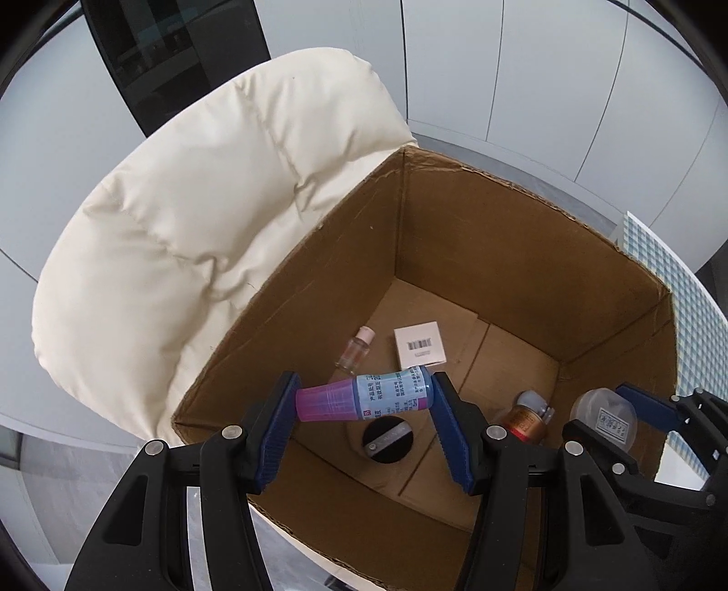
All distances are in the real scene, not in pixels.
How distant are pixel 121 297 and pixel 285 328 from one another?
0.516 feet

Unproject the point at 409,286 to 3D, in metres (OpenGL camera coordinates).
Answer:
(0.065, 0.035, -0.387)

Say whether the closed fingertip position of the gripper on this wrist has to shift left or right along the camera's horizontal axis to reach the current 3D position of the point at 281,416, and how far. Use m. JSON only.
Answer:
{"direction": "left", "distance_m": 0.029}

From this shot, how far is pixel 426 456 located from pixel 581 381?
20.2cm

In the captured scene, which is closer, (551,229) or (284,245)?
(551,229)

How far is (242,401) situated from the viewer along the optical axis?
0.610ft

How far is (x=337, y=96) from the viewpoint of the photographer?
272 millimetres

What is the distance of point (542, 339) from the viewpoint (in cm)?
32.1

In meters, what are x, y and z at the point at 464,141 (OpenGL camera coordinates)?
(0.487, 0.815, -1.110)

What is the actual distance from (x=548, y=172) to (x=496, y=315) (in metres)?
1.19

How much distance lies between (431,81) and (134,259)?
4.182 ft

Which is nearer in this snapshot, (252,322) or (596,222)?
(252,322)

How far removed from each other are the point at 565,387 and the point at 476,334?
14.4 cm

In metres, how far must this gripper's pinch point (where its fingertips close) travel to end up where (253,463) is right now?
0.07

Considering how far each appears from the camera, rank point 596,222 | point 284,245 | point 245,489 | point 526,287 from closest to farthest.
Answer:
point 245,489
point 526,287
point 284,245
point 596,222

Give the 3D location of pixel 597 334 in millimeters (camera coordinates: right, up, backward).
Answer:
(267, -27, -237)

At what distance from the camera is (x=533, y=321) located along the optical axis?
30.5 centimetres

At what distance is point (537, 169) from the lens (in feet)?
3.38

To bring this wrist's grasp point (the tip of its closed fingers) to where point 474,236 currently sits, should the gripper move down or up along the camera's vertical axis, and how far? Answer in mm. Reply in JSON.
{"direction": "up", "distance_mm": 106}

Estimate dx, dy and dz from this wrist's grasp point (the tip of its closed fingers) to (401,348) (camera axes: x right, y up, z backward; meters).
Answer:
(0.042, -0.007, -0.177)

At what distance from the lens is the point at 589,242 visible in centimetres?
17.7

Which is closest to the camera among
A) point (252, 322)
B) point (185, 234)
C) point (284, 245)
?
point (252, 322)

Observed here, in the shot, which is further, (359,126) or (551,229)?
(359,126)

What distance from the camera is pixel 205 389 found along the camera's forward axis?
0.15m

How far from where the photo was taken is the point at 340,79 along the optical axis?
271mm

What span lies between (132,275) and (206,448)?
0.720ft

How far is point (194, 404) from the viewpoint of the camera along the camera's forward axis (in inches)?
5.59
